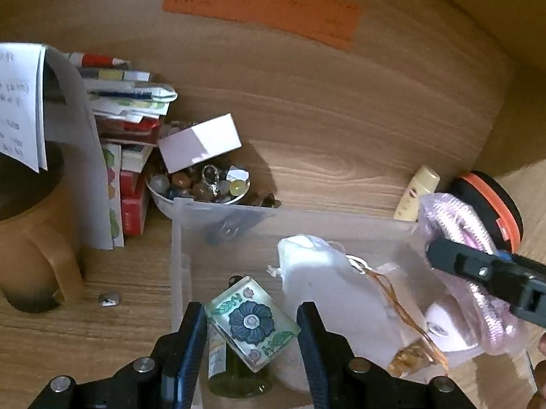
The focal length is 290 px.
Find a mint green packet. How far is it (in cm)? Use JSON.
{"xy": [256, 329], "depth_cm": 11.6}
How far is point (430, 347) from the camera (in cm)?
16.2
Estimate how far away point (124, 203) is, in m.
0.235
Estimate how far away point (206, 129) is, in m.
0.243
